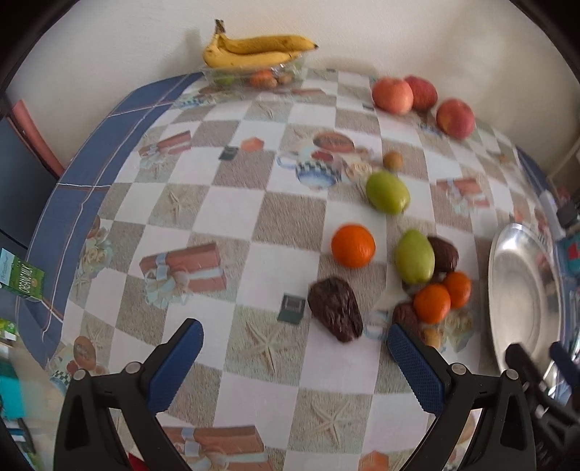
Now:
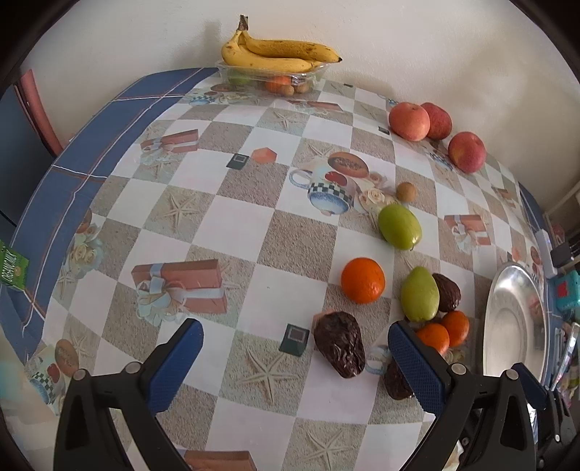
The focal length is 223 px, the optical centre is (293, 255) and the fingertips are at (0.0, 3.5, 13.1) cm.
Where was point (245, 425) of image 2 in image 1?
[250, 398]
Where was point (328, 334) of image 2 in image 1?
[320, 297]
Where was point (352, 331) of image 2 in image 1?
[343, 293]
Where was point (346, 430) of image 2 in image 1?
[351, 400]
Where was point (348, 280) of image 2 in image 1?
[338, 246]
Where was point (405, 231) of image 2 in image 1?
[392, 196]
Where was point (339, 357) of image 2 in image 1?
[333, 320]
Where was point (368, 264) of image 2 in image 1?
[355, 229]
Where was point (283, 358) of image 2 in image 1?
[282, 328]
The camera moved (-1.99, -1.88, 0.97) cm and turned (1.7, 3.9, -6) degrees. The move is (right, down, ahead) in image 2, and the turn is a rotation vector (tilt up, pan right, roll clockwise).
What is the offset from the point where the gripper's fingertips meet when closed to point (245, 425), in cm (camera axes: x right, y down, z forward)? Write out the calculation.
In image 1: (250, 398)
Lens distortion: large, but it has little effect on this depth
With the camera's turn undone = (250, 398) rotated by (-1.7, -3.9, 6) degrees = (217, 404)
Disparity in x = 217 - 245 = -28 px
Pixels from centre = 217 - 293 = -76 px
Depth = (focal length * move right - pixels from centre * move ahead) / disparity = (223 * (-1.99) - (-76) * 0.97) / (-28) = (-443.77 - (-73.72)) / (-28) = -370.05 / (-28) = 13.2 cm
Right of the camera: about -3.7 cm
Down from the camera: about 13.2 cm
From the fingertips = (right, down, depth) - fingertips = (-3.7, 13.2, 13.2) - (0.0, 3.5, 13.1) = (-3.7, 9.7, 0.1) cm
Is that point where the fingertips would close? no
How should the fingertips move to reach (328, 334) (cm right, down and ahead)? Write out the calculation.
In image 1: (320, 297)
Lens distortion: too large to triangulate
Depth: about 14.8 cm
Right of the camera: about 2.4 cm
Down from the camera: about 5.5 cm
From the fingertips = (right, down, depth) - fingertips = (2.4, 5.5, 14.8) - (0.0, 3.5, 13.1) = (2.4, 2.0, 1.7) cm
Is that point where the fingertips would close? no
